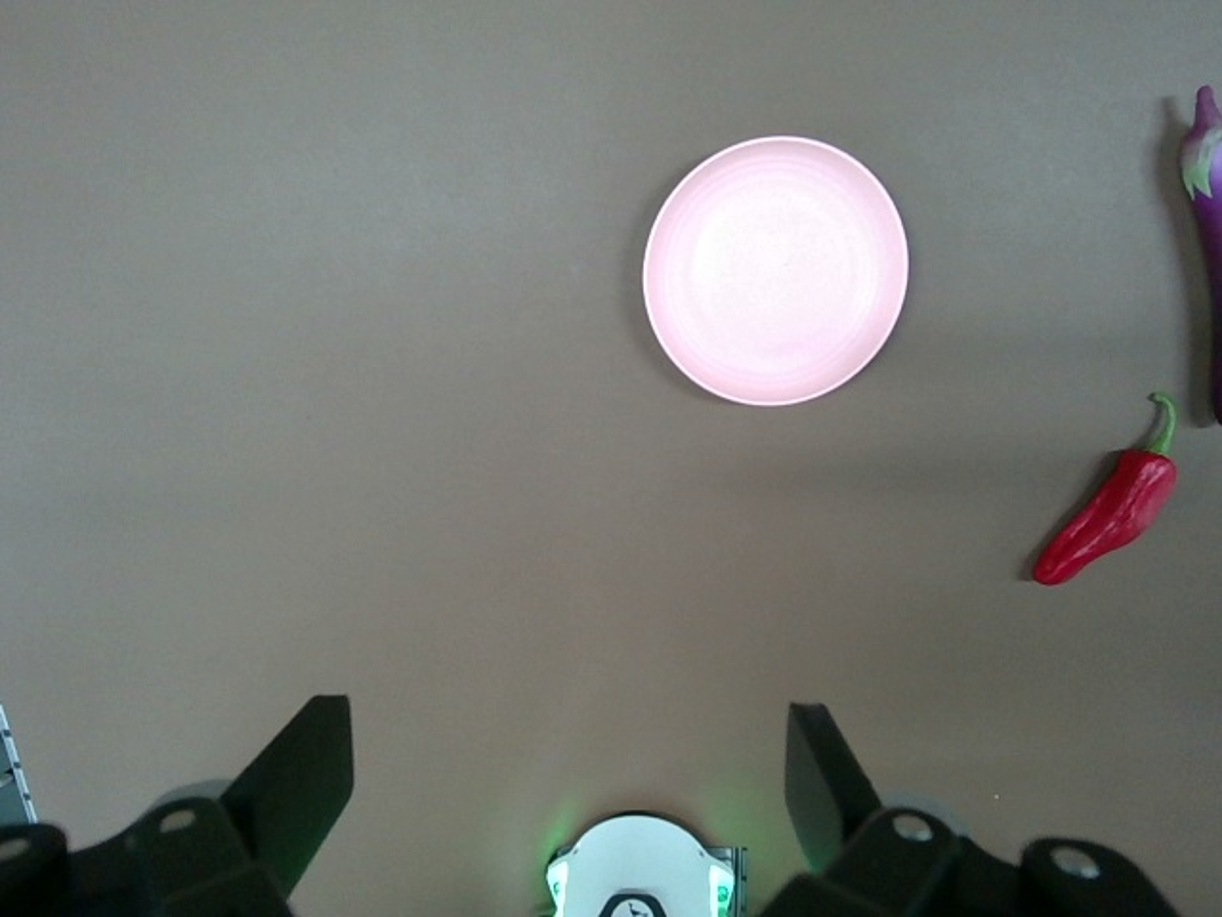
Input: Compared to 100 millimetres, is the pink plate @ (778, 247) wider?
Output: Yep
Input: Work out how far the shorter red chili pepper @ (1131, 497) is from the camera's viewpoint.
Output: 579 millimetres
Input: What is the depth value of the pink plate @ (778, 247)?
Output: 570 millimetres
